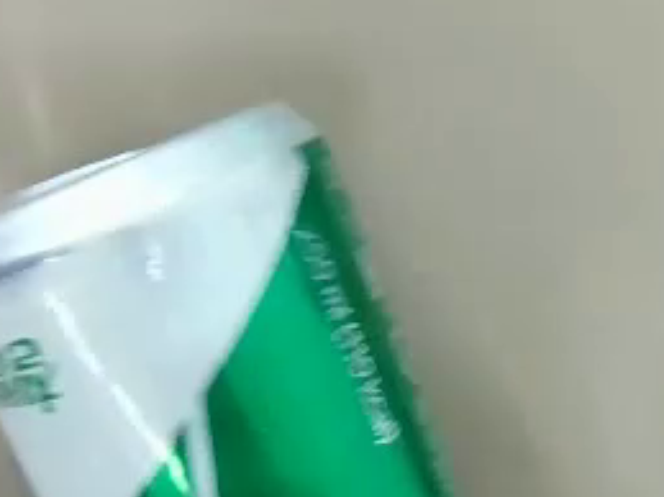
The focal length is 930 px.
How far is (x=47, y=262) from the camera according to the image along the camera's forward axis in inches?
3.67

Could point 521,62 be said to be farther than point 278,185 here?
Yes

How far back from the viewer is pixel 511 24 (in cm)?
15.0

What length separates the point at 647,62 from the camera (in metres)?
0.156

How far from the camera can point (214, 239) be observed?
0.311 feet

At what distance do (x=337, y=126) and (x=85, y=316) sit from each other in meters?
0.062

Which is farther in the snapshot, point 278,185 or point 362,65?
point 362,65

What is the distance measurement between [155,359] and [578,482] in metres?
0.099

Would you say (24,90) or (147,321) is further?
(24,90)

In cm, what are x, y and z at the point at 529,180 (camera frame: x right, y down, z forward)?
(3.3, -1.2, 15.3)

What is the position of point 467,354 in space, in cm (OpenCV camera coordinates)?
(2.3, 1.7, 15.2)

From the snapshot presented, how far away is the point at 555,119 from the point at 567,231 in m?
0.019

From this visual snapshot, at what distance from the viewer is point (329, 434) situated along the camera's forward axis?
0.099 m

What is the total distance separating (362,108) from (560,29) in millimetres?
39

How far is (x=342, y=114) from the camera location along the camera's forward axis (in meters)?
0.144

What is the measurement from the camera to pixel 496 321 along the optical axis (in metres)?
0.154

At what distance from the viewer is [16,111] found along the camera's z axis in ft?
0.423

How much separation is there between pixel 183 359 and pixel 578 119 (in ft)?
0.295

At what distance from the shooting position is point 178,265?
3.69 inches

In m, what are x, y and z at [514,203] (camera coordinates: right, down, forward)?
(0.030, -0.008, 0.152)

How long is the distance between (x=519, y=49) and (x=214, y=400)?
0.283ft
